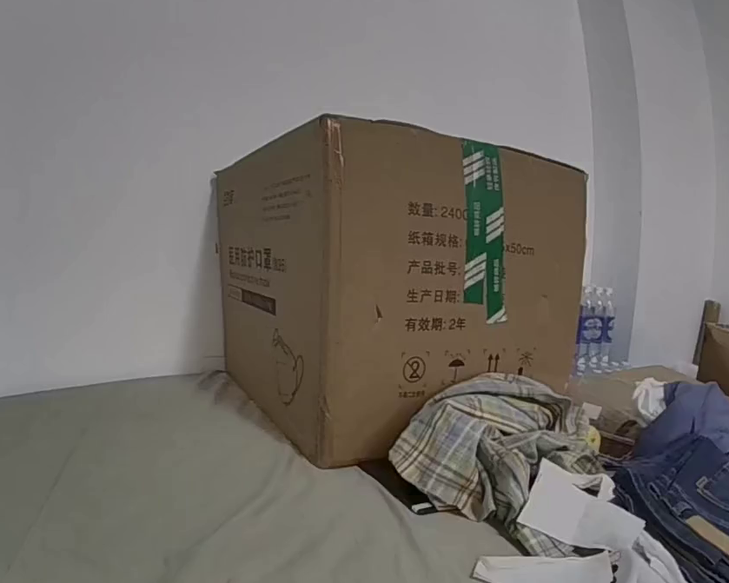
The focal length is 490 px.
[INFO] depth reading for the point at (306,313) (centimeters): 73.1
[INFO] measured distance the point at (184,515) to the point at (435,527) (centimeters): 30.7
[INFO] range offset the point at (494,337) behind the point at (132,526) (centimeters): 33.9
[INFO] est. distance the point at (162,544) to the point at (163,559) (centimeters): 3.1
